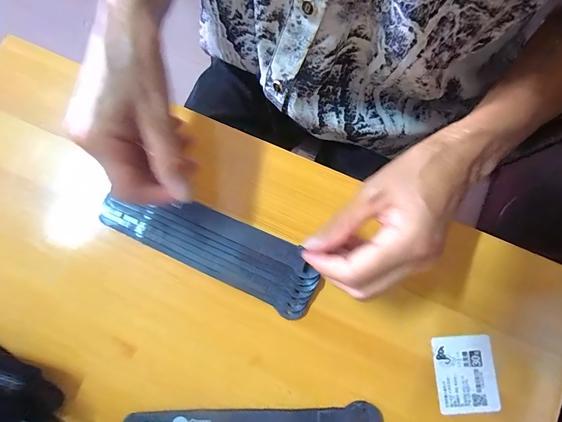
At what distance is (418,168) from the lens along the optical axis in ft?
0.651

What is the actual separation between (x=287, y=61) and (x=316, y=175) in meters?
0.103

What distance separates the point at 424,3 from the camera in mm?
173

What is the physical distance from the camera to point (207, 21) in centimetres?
28.9

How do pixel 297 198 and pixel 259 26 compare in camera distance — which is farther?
pixel 297 198

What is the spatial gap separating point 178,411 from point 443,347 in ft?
0.744

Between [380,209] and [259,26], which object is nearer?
[380,209]

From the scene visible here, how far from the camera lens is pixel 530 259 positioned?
0.267 metres

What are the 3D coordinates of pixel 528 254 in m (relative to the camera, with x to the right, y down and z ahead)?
(0.212, 0.037, 0.266)

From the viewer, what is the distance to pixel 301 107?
28.7 cm

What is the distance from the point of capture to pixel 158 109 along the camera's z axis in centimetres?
20.4

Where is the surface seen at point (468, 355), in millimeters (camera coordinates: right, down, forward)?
(158, 122, 262)

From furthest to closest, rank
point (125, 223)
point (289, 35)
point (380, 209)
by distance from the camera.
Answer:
point (125, 223) → point (289, 35) → point (380, 209)

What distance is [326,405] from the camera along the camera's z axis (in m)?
0.261

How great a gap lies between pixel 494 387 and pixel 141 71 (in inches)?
14.18

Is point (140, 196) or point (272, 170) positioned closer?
point (140, 196)

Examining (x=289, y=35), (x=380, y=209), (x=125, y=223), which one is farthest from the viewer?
(x=125, y=223)

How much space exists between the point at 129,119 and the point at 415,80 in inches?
8.03

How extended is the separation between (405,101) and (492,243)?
0.157m

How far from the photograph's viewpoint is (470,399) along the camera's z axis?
0.256m

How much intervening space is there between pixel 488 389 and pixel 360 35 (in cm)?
30.8

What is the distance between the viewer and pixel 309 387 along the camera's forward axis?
0.263 meters

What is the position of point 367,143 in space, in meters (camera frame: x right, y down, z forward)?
(0.097, -0.075, 0.346)
